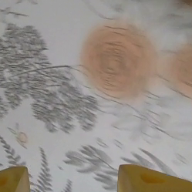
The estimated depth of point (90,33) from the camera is 6.4 inches.
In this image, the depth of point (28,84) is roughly 7.6 inches.
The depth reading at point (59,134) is 7.7 inches.
